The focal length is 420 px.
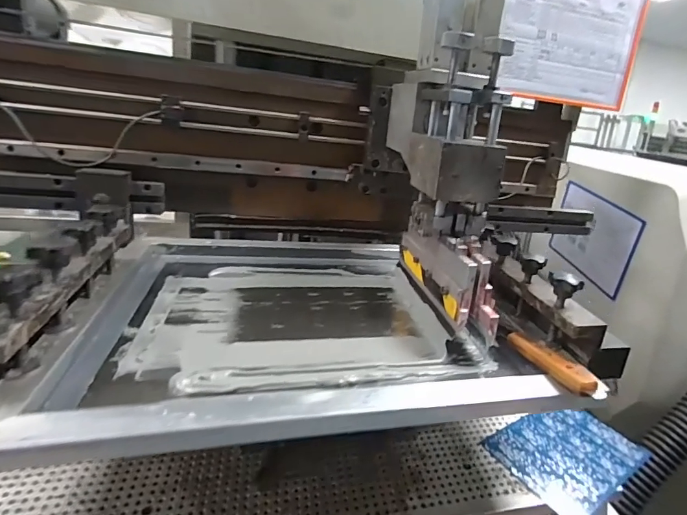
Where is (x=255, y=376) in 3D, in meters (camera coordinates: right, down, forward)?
(-0.078, 0.107, 0.411)

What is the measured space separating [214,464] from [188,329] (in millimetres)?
154

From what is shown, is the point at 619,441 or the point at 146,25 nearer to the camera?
the point at 619,441

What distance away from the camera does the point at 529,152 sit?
31.08 inches

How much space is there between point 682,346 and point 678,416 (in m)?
0.144

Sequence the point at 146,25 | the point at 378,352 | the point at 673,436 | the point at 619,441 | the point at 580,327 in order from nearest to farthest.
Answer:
1. the point at 580,327
2. the point at 378,352
3. the point at 619,441
4. the point at 673,436
5. the point at 146,25

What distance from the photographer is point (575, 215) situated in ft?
2.681

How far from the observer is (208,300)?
1.806ft

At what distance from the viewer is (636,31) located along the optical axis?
2.288ft

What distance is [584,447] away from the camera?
544 mm

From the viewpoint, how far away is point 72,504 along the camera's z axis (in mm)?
458

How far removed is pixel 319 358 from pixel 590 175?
998 millimetres

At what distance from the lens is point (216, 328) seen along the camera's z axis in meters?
0.491

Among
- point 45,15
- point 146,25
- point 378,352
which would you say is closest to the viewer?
point 378,352

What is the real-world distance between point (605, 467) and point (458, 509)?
0.214 m

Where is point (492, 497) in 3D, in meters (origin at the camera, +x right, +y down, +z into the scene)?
(0.171, 0.268, 0.475)

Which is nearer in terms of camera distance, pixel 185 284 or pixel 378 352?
pixel 378 352

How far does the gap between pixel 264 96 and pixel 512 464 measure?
633 mm

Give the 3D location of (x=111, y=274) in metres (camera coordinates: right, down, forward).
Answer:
(-0.278, 0.016, 0.552)

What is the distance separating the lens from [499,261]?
1.853ft

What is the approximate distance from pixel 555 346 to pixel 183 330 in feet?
1.361

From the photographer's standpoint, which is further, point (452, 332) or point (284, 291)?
point (284, 291)

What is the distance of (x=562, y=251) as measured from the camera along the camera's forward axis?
118.3cm
